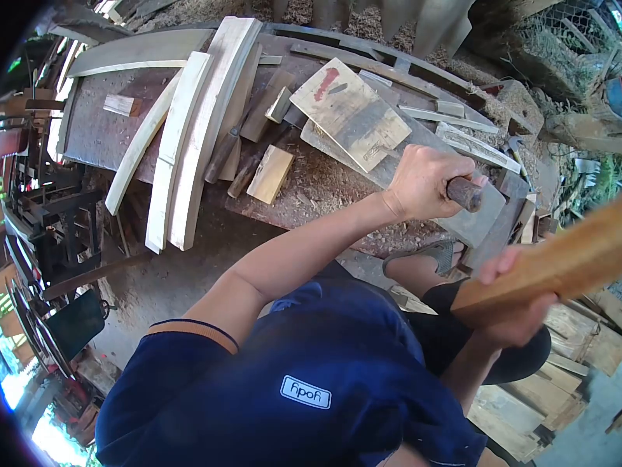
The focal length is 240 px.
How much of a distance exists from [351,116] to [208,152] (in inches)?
13.46

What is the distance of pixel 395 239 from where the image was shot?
1.968ft

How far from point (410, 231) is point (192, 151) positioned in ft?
1.90

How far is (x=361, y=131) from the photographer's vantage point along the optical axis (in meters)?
0.38

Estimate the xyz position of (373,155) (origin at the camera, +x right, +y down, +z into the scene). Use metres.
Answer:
(0.107, -0.136, 0.392)

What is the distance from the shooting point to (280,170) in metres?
0.53

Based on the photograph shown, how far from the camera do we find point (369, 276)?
1282 millimetres

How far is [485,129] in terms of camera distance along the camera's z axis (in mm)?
468

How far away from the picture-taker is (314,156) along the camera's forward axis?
21.67 inches

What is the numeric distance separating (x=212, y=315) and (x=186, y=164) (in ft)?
1.45

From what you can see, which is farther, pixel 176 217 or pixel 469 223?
pixel 176 217

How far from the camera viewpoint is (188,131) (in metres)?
0.48

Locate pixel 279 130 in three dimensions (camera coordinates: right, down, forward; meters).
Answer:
(-0.078, -0.239, 0.524)

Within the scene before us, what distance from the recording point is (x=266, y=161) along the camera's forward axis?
0.52m

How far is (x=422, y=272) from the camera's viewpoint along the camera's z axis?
1.667ft

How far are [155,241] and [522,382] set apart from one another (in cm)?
165.1

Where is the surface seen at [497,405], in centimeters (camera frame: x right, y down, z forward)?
(92.1, 89.6, 69.0)

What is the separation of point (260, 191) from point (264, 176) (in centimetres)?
3.8

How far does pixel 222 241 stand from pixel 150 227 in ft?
2.32
